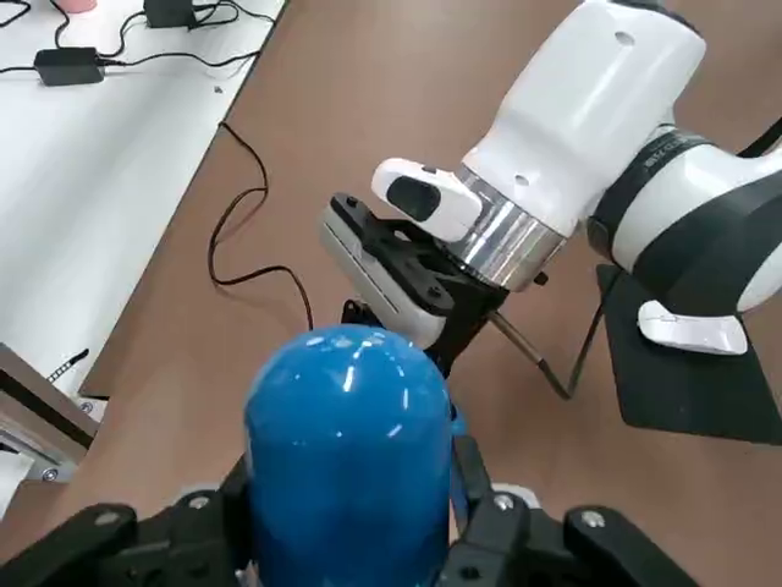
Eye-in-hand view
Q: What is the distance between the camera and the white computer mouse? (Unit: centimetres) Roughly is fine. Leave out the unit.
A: 50
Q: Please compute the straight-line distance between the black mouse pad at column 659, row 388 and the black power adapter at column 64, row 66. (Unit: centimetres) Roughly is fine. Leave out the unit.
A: 96
